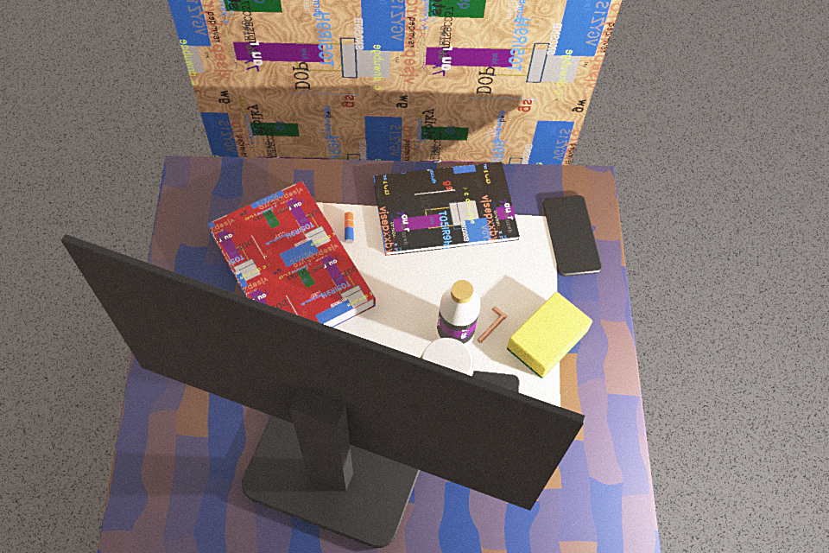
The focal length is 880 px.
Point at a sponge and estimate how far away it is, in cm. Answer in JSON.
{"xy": [548, 334], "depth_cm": 126.0}
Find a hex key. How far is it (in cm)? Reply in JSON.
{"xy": [493, 325], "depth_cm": 130.0}
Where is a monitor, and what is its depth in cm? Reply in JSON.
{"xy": [331, 402], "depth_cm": 94.9}
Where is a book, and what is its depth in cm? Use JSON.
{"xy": [292, 258], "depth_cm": 131.8}
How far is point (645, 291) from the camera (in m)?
2.158
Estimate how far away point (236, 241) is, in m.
1.330
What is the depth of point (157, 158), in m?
2.301
